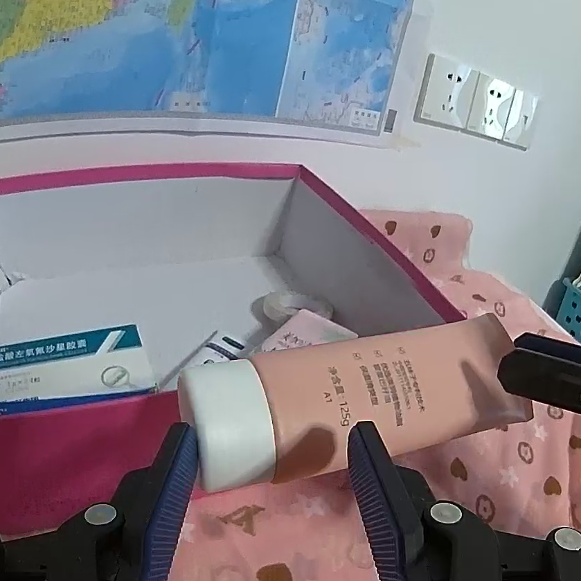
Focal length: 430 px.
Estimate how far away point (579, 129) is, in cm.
55.6
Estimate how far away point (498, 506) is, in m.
0.256
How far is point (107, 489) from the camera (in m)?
0.191
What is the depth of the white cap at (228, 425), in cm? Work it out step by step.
Real span ≈ 4.0 cm
Endpoints: (216, 363), (240, 486)
Span in the image = sqrt((240 - 216)^2 + (486 - 363)^2) = 125 px
Depth = focal length * real span / span in the image = 430 * 4.0 / 125 = 13.8 cm
